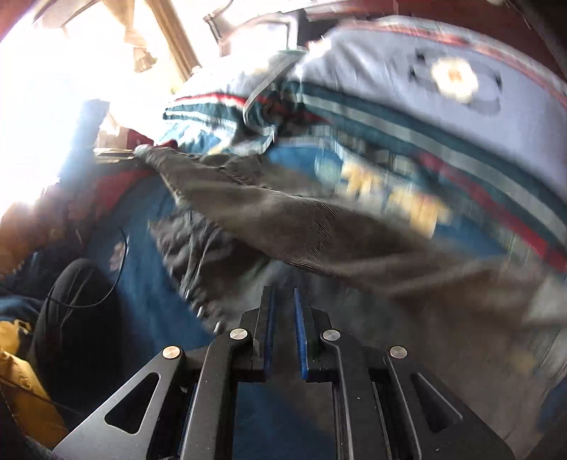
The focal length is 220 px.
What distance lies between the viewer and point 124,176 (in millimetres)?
463

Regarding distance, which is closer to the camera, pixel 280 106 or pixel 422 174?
pixel 422 174

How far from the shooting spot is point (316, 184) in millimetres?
295

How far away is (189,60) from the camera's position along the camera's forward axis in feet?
4.386

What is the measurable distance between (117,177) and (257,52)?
53.2 cm

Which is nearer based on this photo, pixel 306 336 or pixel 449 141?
pixel 306 336

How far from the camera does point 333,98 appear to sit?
1.078 feet

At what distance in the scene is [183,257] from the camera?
0.256 meters

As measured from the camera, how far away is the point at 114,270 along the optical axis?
318 mm

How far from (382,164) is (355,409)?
1.019ft

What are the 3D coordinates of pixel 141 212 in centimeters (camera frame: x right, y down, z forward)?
(-29.8, -5.1, 39.2)

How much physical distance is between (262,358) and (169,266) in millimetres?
233

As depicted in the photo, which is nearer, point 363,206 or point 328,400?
point 328,400

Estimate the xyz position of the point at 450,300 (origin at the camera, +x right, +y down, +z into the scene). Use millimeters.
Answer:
(167, 64, 161)

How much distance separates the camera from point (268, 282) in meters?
0.233

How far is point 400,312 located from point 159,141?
0.838 metres

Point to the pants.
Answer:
(301,219)

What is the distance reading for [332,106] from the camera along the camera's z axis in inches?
13.15
